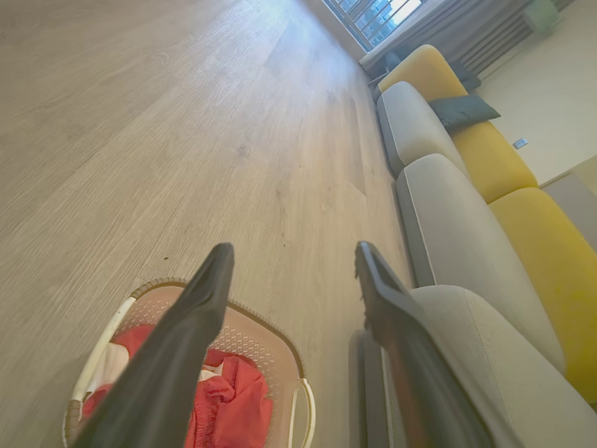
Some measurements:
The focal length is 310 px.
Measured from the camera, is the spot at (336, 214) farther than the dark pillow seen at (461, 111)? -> No
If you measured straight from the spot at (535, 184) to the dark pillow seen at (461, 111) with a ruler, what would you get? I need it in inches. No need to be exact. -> About 37 inches
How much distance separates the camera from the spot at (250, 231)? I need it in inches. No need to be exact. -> About 32 inches
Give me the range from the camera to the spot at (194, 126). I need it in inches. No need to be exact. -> About 34 inches
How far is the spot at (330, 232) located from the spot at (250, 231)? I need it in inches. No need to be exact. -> About 15 inches
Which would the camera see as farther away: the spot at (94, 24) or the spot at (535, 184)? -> The spot at (535, 184)
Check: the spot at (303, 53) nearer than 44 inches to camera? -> No
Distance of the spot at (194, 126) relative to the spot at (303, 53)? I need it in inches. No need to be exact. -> About 61 inches
